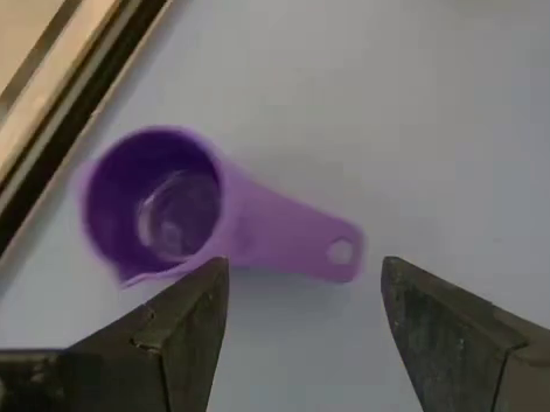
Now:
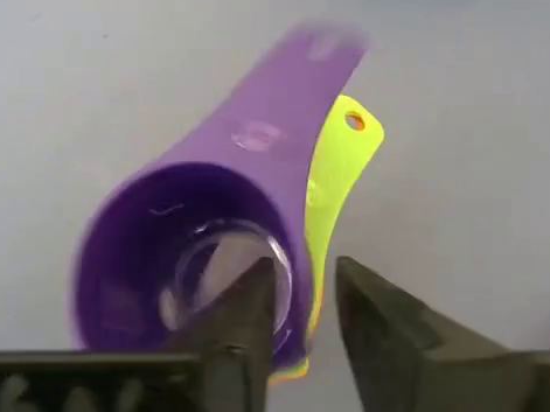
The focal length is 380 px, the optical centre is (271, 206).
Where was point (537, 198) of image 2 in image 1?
out of view
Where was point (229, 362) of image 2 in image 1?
on the gripper
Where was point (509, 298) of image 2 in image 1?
out of view
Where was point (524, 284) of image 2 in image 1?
out of view
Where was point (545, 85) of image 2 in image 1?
out of view
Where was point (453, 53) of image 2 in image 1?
out of view
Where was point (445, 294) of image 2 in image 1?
out of view
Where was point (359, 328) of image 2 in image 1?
on the gripper
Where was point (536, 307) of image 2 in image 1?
out of view
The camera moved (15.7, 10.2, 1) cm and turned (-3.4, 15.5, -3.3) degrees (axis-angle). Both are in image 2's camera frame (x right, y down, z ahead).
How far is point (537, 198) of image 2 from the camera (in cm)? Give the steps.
Same point in image 1: out of view, so can't triangulate
Depth by eye ≈ 20.8 cm
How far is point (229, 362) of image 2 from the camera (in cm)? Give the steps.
Same point in image 1: it moves with the camera, so can't triangulate
Depth by eye ≈ 4.9 cm
